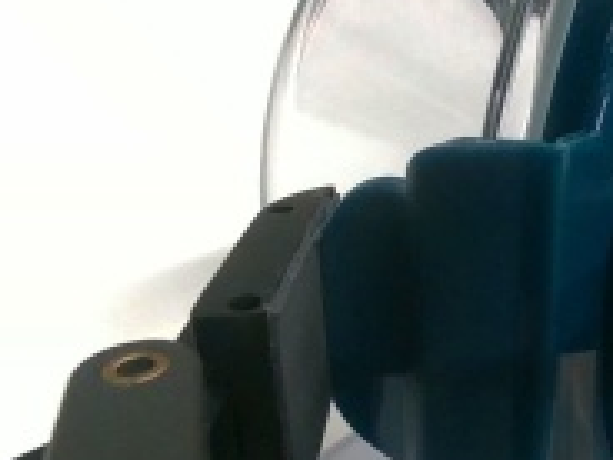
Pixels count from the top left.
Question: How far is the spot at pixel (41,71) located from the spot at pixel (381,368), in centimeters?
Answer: about 38.6 centimeters

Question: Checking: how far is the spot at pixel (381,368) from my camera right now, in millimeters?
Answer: about 106 millimeters

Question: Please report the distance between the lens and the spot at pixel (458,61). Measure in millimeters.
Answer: about 112 millimeters

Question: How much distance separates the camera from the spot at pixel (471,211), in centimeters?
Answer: about 9.0 centimeters

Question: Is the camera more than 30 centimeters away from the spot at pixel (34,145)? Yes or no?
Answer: yes

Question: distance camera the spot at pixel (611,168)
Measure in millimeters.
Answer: about 90 millimeters

